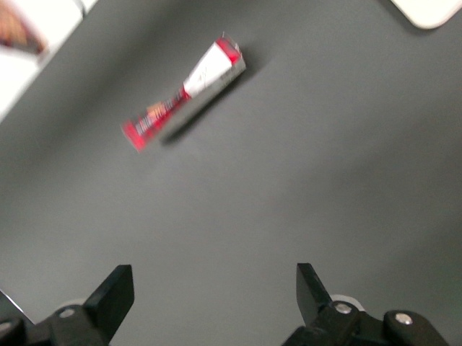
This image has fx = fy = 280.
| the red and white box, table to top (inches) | 4 |
